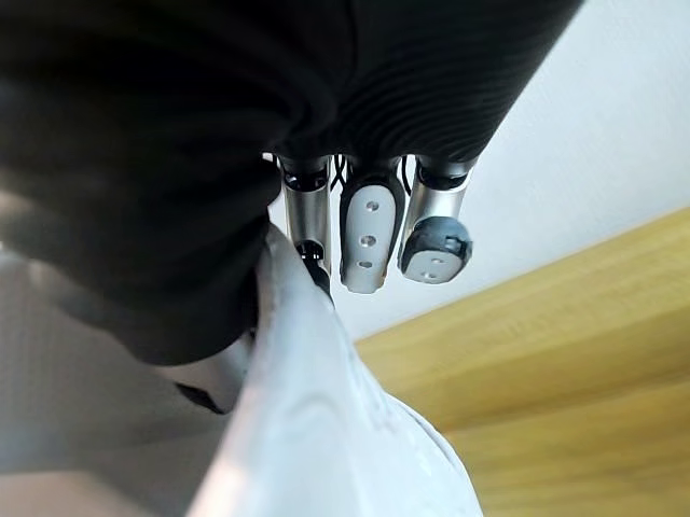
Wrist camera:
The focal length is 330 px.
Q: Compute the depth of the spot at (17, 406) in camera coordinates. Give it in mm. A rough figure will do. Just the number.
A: 58
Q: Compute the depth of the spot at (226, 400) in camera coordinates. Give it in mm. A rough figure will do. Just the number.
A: 73
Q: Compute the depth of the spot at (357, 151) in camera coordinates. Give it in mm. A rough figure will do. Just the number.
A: 79
